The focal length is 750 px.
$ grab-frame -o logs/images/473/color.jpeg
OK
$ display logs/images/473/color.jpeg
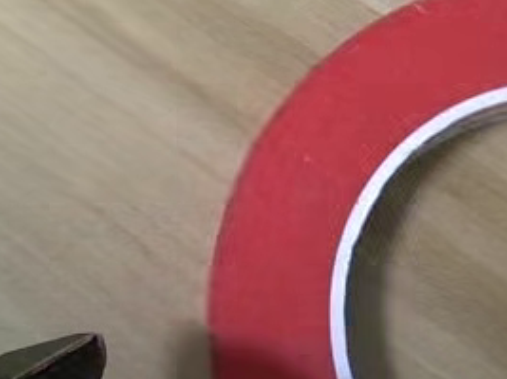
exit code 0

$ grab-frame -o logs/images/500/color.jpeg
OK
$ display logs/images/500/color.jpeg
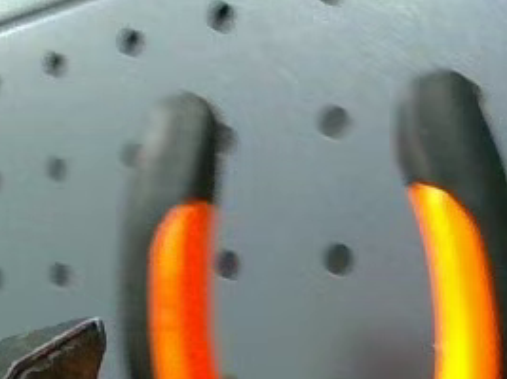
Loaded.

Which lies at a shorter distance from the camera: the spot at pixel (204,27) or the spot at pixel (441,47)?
The spot at pixel (441,47)
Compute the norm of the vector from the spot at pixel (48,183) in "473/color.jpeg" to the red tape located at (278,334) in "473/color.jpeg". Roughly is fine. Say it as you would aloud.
Five centimetres
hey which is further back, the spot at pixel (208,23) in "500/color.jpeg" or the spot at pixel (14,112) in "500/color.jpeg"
The spot at pixel (14,112) in "500/color.jpeg"
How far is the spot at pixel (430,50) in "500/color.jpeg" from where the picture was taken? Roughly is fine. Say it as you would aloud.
Fifteen centimetres
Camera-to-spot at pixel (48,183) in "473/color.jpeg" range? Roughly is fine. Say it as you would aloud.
Thirteen centimetres
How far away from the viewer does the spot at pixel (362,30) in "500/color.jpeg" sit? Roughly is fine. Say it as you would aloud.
Sixteen centimetres
